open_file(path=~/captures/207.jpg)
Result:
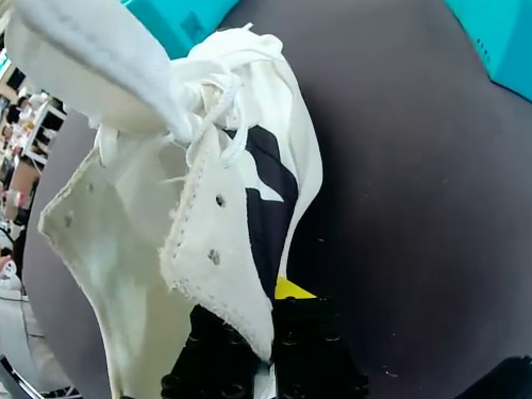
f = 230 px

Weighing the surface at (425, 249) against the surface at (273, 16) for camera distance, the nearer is the surface at (425, 249).
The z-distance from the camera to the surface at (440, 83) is 15.3 cm.
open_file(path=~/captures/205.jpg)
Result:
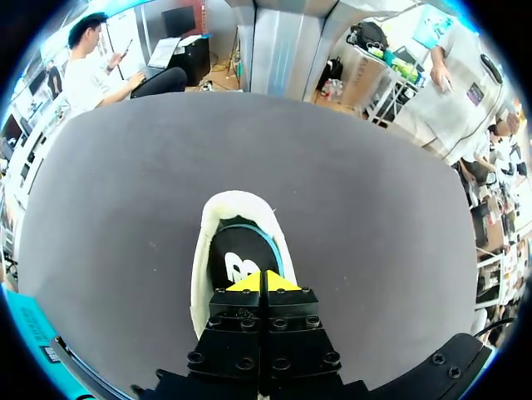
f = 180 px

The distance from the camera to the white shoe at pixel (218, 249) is 12.3 cm.
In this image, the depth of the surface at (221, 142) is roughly 27.0 cm.
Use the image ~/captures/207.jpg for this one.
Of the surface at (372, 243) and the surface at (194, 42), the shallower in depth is the surface at (372, 243).
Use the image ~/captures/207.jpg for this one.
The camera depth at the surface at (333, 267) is 14.7 cm.
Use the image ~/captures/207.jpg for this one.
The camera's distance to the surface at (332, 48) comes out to 20.5 cm.
